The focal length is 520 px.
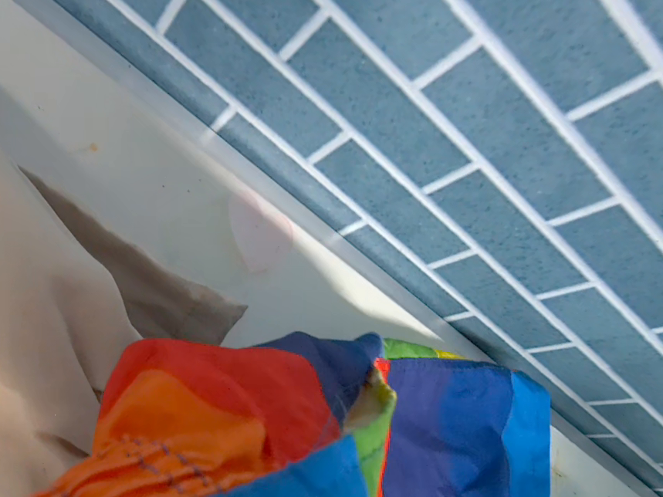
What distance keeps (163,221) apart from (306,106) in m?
0.103

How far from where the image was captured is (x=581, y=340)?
45.5 centimetres

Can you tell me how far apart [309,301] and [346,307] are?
0.115ft

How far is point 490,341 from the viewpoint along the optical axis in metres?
0.482

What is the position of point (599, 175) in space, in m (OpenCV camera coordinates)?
(0.127, -0.030, 0.332)

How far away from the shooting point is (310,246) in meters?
0.379

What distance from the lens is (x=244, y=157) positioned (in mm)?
354

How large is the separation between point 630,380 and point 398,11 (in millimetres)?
350

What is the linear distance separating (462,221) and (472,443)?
14.4 cm

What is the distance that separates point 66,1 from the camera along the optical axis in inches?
11.71

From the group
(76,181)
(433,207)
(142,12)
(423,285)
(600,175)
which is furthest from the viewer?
(423,285)

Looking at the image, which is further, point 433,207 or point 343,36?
point 433,207

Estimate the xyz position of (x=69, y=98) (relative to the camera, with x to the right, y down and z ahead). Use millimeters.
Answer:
(-145, -80, 277)

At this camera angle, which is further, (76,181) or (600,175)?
(600,175)

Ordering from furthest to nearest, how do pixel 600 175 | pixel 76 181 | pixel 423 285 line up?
pixel 423 285
pixel 600 175
pixel 76 181

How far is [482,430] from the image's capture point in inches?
15.80

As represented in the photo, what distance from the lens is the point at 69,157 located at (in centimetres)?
26.7

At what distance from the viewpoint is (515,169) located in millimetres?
340

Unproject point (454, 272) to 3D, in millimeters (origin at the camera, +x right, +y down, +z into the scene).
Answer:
(80, 20, 415)

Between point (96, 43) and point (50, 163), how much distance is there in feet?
0.266

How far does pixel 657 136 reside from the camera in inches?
12.15

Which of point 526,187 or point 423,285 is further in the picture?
point 423,285

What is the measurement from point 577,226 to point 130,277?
0.259 meters
